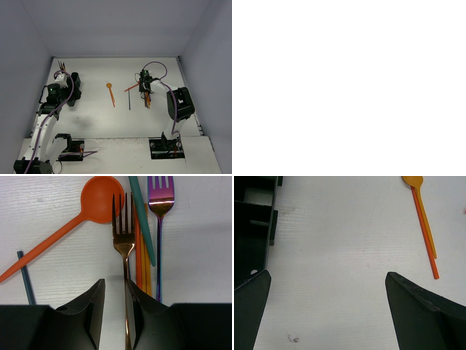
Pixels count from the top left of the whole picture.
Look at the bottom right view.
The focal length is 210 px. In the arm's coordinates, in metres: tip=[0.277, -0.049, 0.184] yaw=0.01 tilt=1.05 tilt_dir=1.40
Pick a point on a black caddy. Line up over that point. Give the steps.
Black caddy: pixel (244, 226)
Where the gripper would land: (297, 278)
Gap right in the picture ≈ -0.074 m
Gap up in the picture ≈ 0.070 m
Picture right, in the arm's axes = (cos(yaw), sin(yaw)) = (cos(0.01), sin(0.01)) = (1.000, 0.010)
Picture up, in the arm's axes = (-sin(yaw), cos(yaw)) = (-0.010, 1.000)
Move = gap right · picture right + gap up · picture up = -0.074 · (1.000, 0.010) + 0.070 · (-0.010, 1.000) = (-0.075, 0.069) m
Goal = tip + move = (0.277, -0.049) + (-0.075, 0.069) = (0.202, 0.020) m
Distance to move = √((-0.075)² + 0.069²) = 0.102 m
Lined up to begin with (within 0.02 m)? 0.102 ≥ 0.02, so no
